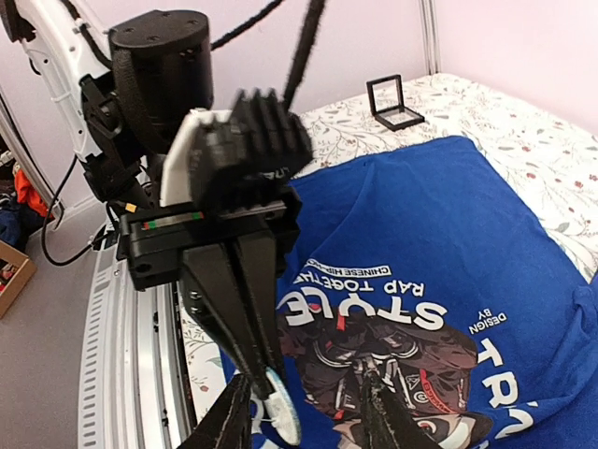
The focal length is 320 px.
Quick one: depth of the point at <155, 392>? about 0.253 m
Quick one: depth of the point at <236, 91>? about 0.635 m
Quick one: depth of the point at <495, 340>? about 0.218 m
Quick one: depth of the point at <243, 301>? about 0.151 m
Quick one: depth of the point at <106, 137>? about 0.205 m
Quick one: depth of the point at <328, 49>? about 0.654 m
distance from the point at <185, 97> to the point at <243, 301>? about 0.114 m
